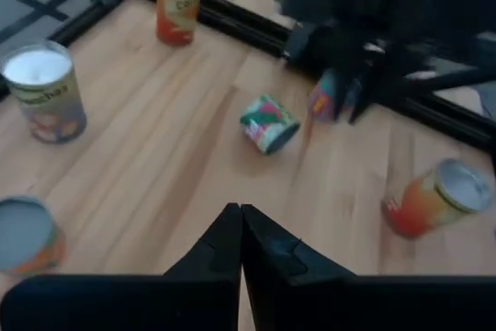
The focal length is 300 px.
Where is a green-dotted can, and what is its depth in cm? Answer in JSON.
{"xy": [271, 125], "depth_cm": 38.4}
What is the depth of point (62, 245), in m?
0.30
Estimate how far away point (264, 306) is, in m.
0.07
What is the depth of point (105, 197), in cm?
34.4
